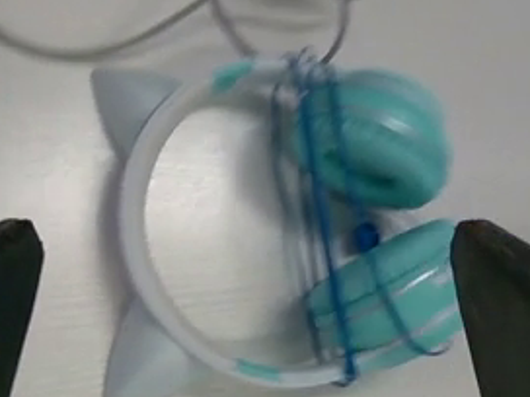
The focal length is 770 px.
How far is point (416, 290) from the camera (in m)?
0.36
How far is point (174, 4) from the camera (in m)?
0.44
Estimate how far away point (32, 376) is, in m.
0.35
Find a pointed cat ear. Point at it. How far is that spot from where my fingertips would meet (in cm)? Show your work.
Where the fingertips would meet: at (242, 234), depth ≈ 14.9 cm
Pointed cat ear: at (125, 96), depth ≈ 41.1 cm
Forward = object depth − fingertip depth = 41.1 − 14.9 = 26.2 cm
Right of the fingertips ≈ -7.3 cm
Down from the fingertips ≈ -4.6 cm
Total distance = √(forward² + right² + down²) = √(26.2² + (-7.3)² + (-4.6)²) = 27.6 cm
